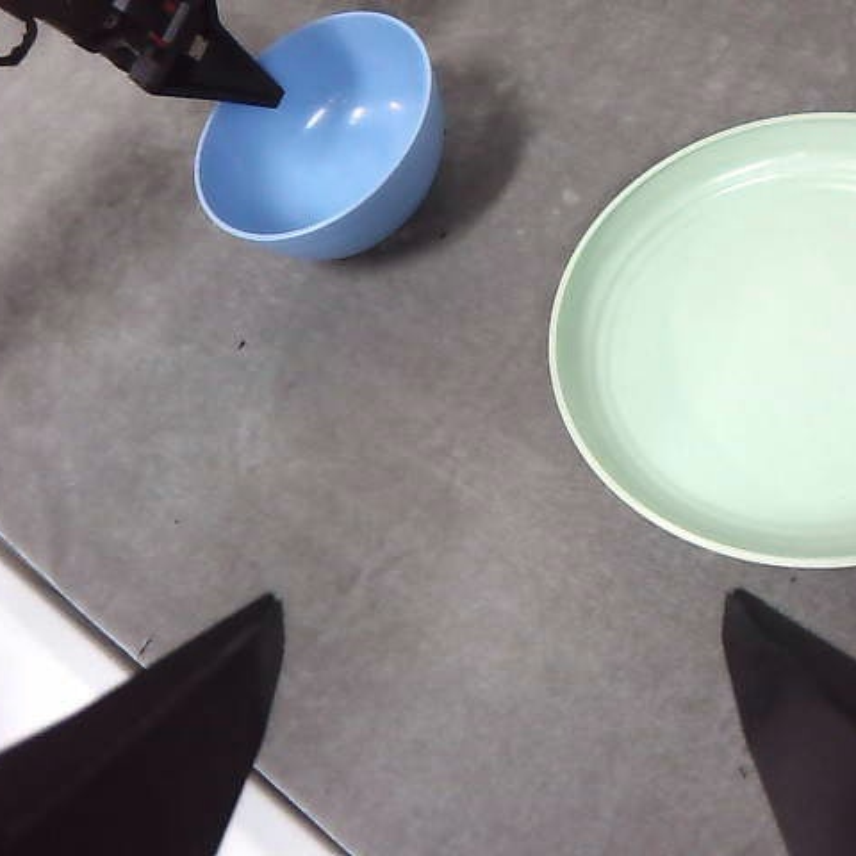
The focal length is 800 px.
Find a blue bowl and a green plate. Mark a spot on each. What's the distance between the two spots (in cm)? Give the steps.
Blue bowl: pixel (312, 177), depth ≈ 44.6 cm
Green plate: pixel (803, 346), depth ≈ 33.4 cm
Difference in the image plane ≈ 25.2 cm
Depth difference = 44.6 − 33.4 = 11.2 cm
Distance = √(difference in the image plane² + depth difference²) = √(25.2² + 11.2²) = 27.6 cm
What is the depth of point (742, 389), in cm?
33.5
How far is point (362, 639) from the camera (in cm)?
34.5
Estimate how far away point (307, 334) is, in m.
0.417
